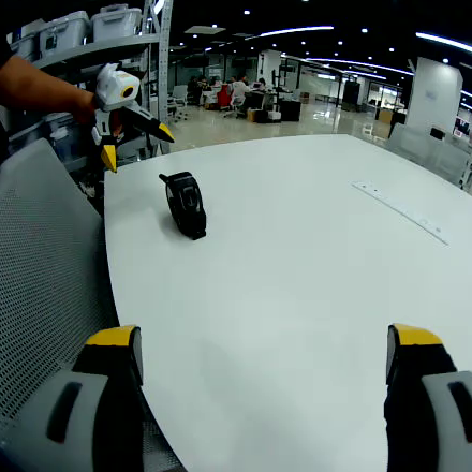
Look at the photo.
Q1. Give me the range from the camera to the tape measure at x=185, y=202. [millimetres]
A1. 327 millimetres

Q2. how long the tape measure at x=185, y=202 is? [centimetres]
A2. 11.0 centimetres

